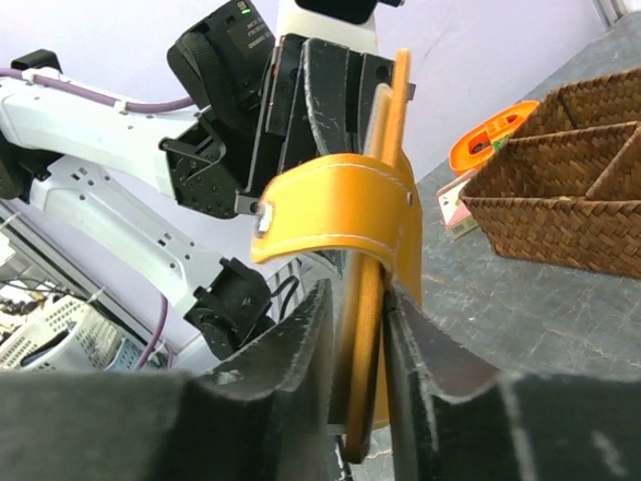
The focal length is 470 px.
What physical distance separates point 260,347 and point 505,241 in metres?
0.401

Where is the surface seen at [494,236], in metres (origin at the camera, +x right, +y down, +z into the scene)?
(0.174, -0.004, 0.458)

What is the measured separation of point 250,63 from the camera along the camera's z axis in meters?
0.298

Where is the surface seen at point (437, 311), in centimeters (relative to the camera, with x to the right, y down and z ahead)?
(12.1, 7.2, 47.8)

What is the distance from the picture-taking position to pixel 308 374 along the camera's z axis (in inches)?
3.14

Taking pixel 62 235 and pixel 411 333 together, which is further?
pixel 62 235

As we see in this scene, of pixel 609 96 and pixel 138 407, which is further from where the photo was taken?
pixel 609 96

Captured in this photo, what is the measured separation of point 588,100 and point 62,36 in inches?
28.04

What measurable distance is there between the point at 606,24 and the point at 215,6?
0.675 meters

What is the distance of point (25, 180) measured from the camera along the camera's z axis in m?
0.478

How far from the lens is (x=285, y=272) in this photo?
852 mm

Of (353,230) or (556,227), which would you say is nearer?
(353,230)

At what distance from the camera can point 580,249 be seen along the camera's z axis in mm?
365

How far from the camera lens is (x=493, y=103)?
0.816m

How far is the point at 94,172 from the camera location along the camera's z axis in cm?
49.8

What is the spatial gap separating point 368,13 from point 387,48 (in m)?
0.563

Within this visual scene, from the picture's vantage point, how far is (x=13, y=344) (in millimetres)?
999

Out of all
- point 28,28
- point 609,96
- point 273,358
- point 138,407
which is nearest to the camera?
point 138,407

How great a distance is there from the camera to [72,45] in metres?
0.715

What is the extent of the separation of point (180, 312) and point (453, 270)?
299 millimetres

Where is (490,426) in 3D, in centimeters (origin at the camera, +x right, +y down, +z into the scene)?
(1.3, 1.5, 3.6)

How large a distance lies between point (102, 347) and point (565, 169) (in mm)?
762

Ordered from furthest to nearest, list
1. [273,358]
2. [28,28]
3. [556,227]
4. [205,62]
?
[28,28], [556,227], [205,62], [273,358]
